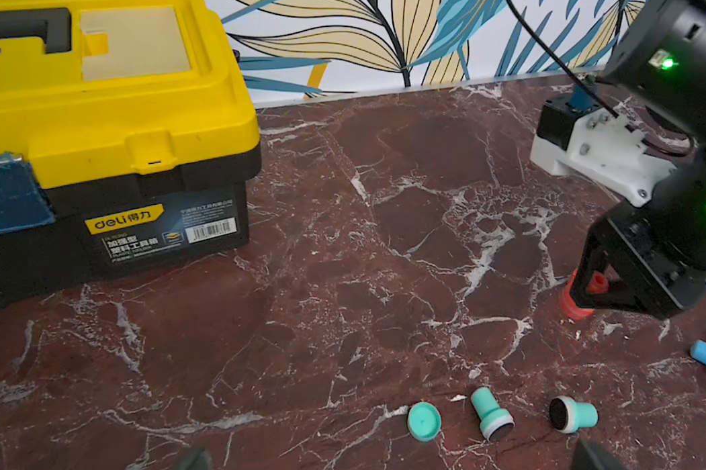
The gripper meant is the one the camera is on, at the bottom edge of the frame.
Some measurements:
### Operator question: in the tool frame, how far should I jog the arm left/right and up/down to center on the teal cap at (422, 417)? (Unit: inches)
right: 1.0 in / down: 8.8 in

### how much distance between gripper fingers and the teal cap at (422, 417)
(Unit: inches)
11.6 in

